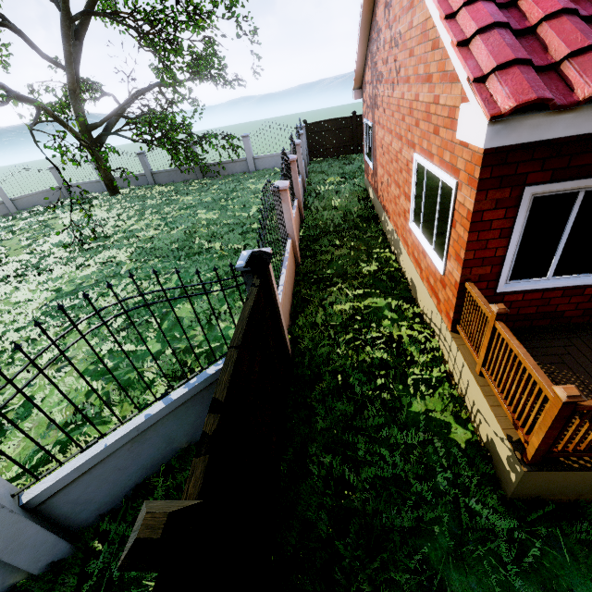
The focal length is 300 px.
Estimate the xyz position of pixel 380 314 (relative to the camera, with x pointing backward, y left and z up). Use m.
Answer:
(-6.18, -1.77, -0.40)

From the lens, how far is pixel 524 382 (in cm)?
290

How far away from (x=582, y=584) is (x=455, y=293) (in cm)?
306

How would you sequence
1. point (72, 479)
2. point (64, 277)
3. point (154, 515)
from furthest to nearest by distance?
point (64, 277)
point (72, 479)
point (154, 515)

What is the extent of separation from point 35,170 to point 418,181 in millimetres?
69346

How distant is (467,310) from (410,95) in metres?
4.04

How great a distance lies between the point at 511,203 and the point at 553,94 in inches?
48.3

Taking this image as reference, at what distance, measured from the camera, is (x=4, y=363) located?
22.5 ft

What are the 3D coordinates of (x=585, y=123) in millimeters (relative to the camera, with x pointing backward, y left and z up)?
(-2377, -2329, 1385)

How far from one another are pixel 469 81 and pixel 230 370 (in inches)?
128

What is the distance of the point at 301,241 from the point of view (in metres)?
9.55

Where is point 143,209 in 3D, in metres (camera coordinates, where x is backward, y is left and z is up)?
(-15.88, 8.16, 4.64)

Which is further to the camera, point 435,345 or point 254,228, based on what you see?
point 254,228

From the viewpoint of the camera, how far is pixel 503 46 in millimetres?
2521

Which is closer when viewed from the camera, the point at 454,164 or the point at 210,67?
the point at 454,164

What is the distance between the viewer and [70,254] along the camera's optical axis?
40.0 feet

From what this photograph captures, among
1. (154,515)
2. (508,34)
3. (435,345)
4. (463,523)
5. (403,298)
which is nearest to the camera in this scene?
(154,515)

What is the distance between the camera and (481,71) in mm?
2562

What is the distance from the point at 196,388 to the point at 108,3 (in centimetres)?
2792

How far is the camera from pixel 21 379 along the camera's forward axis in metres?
6.48

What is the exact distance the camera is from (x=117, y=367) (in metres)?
6.31

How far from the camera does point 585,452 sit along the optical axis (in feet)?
9.09

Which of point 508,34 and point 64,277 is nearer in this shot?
point 508,34
